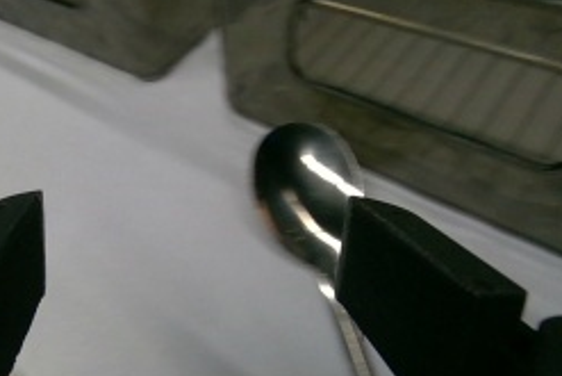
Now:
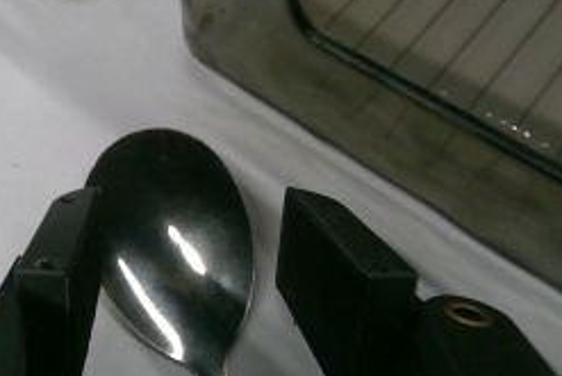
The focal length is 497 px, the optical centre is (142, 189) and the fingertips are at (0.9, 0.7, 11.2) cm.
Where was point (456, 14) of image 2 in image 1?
[400, 71]
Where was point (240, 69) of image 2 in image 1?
[265, 113]
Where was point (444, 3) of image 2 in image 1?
[392, 65]
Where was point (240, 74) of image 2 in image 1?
[265, 116]
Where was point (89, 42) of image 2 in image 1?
[159, 109]
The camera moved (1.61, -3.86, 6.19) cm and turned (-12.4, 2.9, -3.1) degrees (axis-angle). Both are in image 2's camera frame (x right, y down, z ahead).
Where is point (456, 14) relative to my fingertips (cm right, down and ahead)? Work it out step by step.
In image 1: (400, 71)
Lens distortion: small
With the camera's turn undone = (400, 71) rotated by (12.4, -2.9, 3.1) degrees = (396, -31)
Parallax in x = 396 − 456 = -60 px
Pixels from centre = 396 − 142 = 254 px
Depth = (focal length × move right − pixels from centre × move ahead) ÷ parallax = (497 × 1.61 − 254 × 6.19) ÷ (-60) = (800.17 − 1572.26) ÷ (-60) = -772.09 ÷ (-60) = 12.9 cm
Right of the camera = (x − centre x) × depth ÷ focal length = (456 − 142) × 12.9 ÷ 497 = 8.2 cm
Down from the camera = (y − centre y) × depth ÷ focal length = (14 − 189) × 12.9 ÷ 497 = -4.5 cm
From the fingertips = (right, down, depth) − fingertips = (8.2, -4.5, 12.9) − (0.9, 0.7, 11.2) = (7.3, -5.2, 1.7) cm
Between the fingers? no
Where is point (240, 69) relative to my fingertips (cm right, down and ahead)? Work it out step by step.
In image 1: (265, 113)
Lens distortion: small
With the camera's turn undone = (265, 113) rotated by (12.4, -2.9, 3.1) degrees = (252, 6)
Parallax in y = 6 − 69 = -63 px
Pixels from centre = 6 − 189 = -183 px
Depth = (focal length × move down − pixels from centre × move ahead) ÷ parallax = (497 × (-3.86) − (-183) × 6.19) ÷ (-63) = (-1918.42 − (-1132.77)) ÷ (-63) = -785.65 ÷ (-63) = 12.5 cm
Right of the camera = (x − centre x) × depth ÷ focal length = (240 − 142) × 12.5 ÷ 497 = 2.5 cm
Down from the camera = (y − centre y) × depth ÷ focal length = (69 − 189) × 12.5 ÷ 497 = -3.0 cm
From the fingertips = (right, down, depth) − fingertips = (2.5, -3.0, 12.5) − (0.9, 0.7, 11.2) = (1.6, -3.7, 1.3) cm
Between the fingers? no
